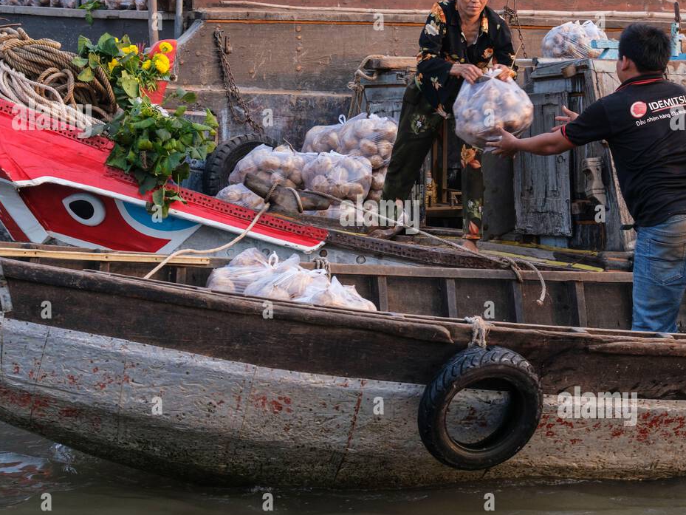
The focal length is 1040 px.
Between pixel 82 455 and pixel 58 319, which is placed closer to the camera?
pixel 58 319

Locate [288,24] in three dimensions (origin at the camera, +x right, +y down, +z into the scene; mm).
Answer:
(-472, -2014, 8998)

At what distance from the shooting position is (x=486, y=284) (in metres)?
5.37

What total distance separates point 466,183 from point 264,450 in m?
2.20

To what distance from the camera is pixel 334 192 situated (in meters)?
7.18

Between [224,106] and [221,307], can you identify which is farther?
[224,106]

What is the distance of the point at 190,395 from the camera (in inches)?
166

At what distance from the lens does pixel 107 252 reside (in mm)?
5157

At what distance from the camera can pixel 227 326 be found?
163 inches

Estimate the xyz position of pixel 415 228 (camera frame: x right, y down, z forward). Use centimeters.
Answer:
(43, -17, 621)

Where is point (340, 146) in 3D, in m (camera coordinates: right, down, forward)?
(-0.02, -0.82, 7.73)

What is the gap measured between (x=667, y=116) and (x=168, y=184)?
287 cm

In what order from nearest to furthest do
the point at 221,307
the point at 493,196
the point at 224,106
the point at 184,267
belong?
the point at 221,307
the point at 184,267
the point at 493,196
the point at 224,106

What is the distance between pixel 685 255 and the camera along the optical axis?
4532 mm

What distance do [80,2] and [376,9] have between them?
2.89 meters

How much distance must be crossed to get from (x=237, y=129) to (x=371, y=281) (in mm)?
3944

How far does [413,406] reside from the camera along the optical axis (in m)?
4.36

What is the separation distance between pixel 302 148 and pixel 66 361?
15.1 feet

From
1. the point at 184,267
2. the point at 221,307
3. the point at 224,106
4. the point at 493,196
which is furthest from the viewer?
the point at 224,106

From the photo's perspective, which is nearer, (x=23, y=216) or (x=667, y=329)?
(x=667, y=329)

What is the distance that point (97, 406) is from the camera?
426 centimetres

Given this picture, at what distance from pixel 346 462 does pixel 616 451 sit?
1.26 meters

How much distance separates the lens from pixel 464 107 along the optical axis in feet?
17.4
